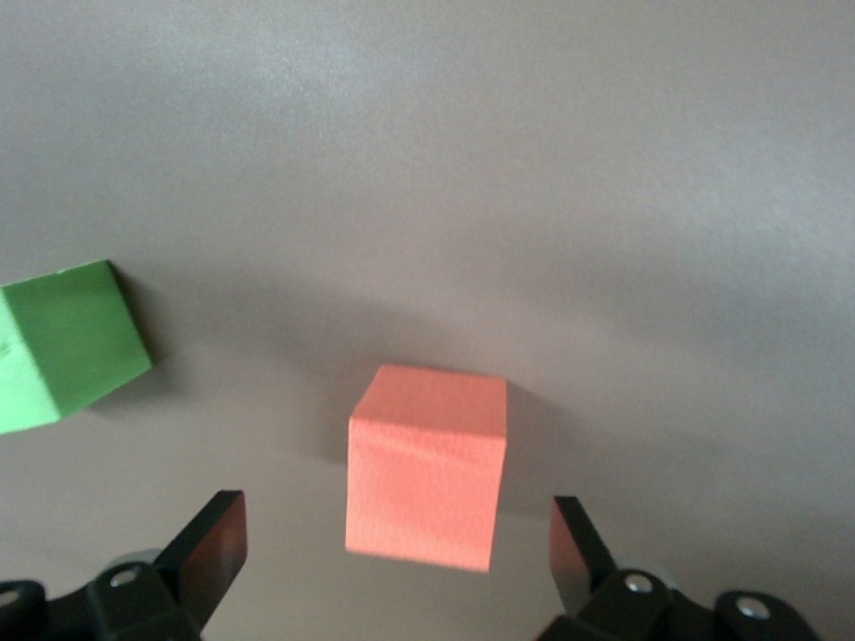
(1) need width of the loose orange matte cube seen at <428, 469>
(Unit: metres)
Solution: The real-world width of the loose orange matte cube seen at <428, 469> is close to 0.058 m.
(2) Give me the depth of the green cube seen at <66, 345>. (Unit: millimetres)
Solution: The distance from the camera to the green cube seen at <66, 345> is 222 mm.
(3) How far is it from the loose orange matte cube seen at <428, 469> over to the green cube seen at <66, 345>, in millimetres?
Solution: The direct distance between the loose orange matte cube seen at <428, 469> and the green cube seen at <66, 345> works out to 166 mm.
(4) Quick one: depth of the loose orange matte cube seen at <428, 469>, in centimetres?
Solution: From the lens, the loose orange matte cube seen at <428, 469> is about 19.5 cm away.
